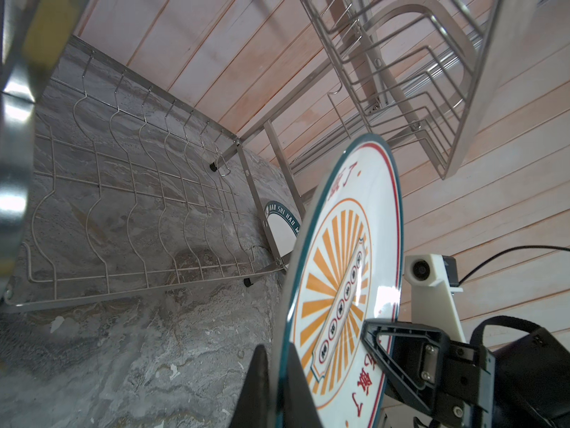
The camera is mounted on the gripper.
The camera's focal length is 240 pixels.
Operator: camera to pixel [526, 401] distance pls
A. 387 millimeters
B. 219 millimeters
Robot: B
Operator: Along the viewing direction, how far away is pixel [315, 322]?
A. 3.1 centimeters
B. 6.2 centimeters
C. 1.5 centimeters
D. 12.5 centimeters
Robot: D
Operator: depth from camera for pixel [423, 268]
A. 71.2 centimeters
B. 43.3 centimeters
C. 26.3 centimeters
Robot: C
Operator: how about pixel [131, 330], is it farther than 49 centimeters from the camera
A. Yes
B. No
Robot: B
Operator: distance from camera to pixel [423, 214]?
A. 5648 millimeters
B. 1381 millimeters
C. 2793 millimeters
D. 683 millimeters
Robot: D
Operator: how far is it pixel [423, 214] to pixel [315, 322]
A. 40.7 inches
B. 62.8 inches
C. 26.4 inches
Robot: C
